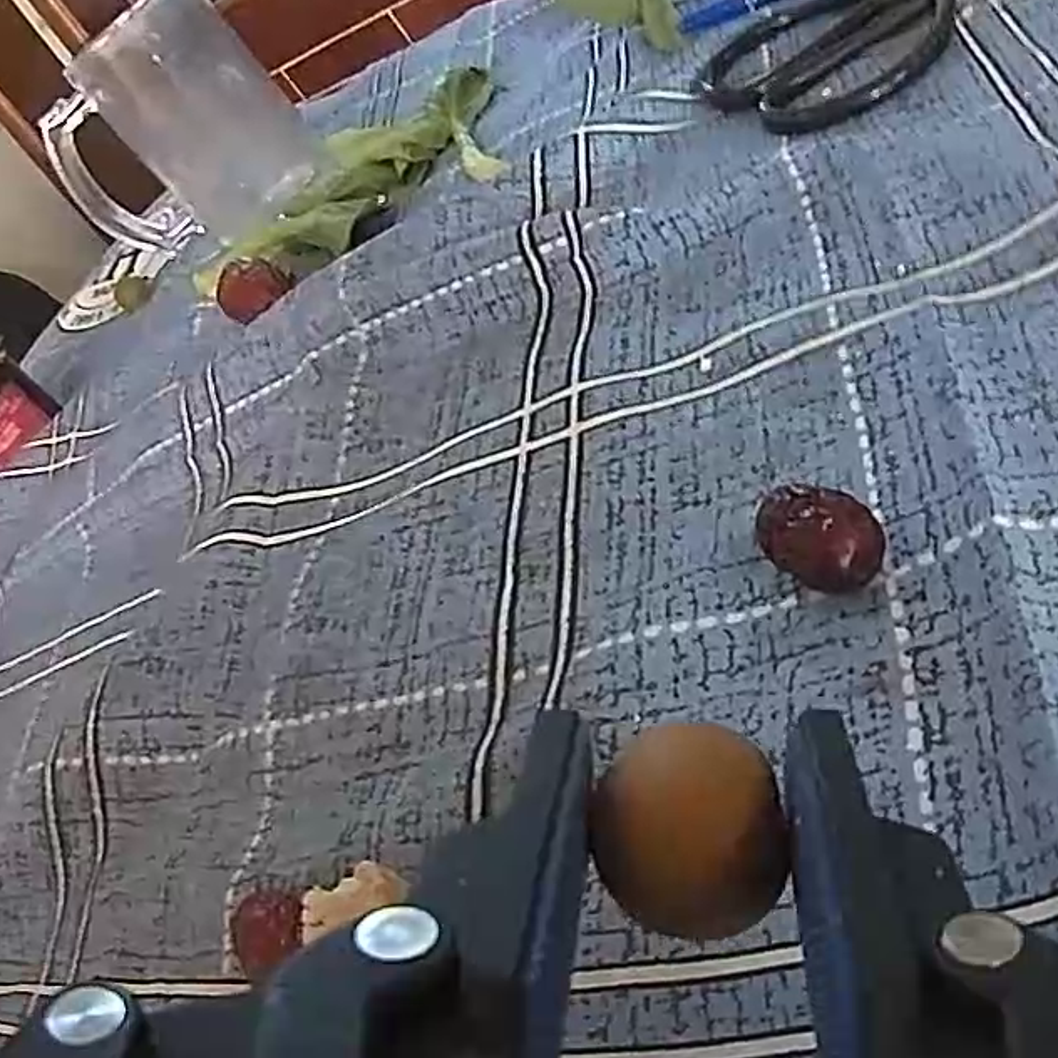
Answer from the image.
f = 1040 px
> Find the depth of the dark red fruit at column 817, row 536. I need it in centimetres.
approx. 18 centimetres
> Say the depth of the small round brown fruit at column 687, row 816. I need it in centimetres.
approx. 11 centimetres
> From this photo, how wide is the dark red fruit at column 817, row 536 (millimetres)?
approx. 23 millimetres
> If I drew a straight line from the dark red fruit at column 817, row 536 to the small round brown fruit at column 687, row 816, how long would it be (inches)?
approx. 3 inches
